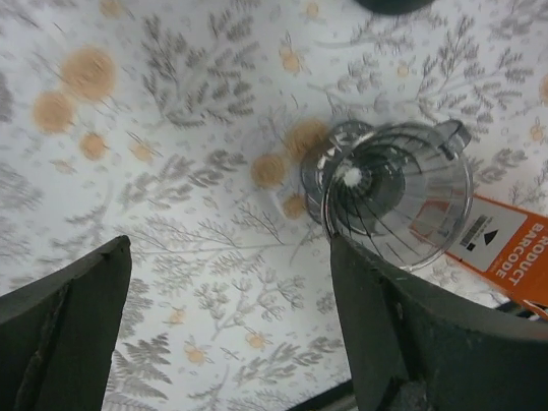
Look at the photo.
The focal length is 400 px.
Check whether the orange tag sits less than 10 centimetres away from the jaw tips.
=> no
